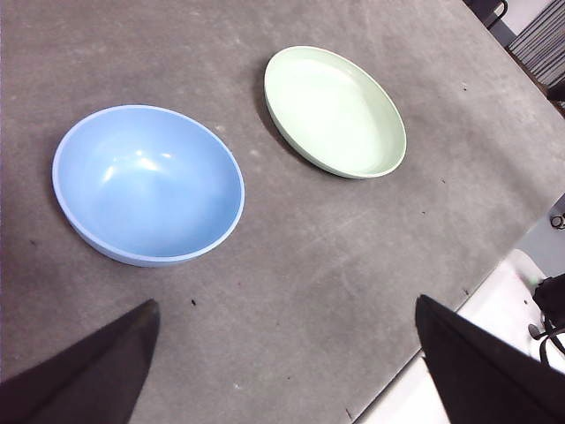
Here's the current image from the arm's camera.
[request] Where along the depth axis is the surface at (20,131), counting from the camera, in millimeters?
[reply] Somewhere near 328 millimeters.
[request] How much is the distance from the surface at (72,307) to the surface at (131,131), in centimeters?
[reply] I'd say 14 centimeters.
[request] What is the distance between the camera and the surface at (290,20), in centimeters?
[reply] Around 58 centimeters.
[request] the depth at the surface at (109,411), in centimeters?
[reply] The surface at (109,411) sits about 10 centimeters away.
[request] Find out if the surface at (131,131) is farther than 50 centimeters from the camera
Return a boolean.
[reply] False
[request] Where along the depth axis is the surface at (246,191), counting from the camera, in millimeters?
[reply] It's 402 millimeters away.
